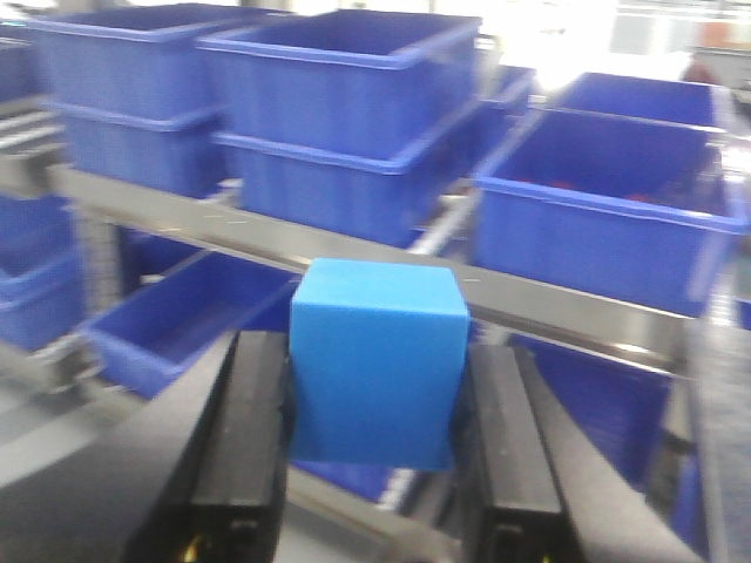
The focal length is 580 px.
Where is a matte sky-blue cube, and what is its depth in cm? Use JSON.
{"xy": [378, 340], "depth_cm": 10.7}
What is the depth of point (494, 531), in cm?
7.7
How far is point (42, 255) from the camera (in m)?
2.022
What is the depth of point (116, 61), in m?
1.014
